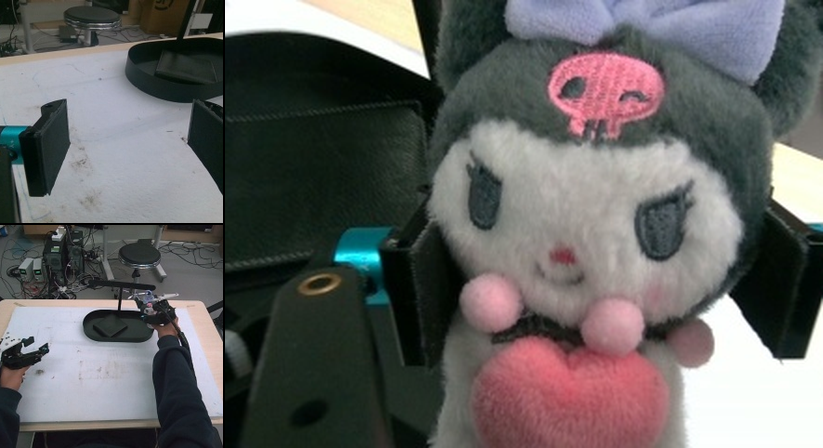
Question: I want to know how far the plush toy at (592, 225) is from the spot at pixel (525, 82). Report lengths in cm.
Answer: ~3.0 cm

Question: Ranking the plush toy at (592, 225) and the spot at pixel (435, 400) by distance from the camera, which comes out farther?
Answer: The spot at pixel (435, 400) lies farther out.

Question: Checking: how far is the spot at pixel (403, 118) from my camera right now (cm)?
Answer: Roughly 23.1 cm.

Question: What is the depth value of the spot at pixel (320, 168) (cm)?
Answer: 20.8 cm, roughly.

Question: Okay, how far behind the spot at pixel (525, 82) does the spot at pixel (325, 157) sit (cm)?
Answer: My estimate is 13.5 cm.

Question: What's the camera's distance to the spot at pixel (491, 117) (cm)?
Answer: Close to 7.7 cm.

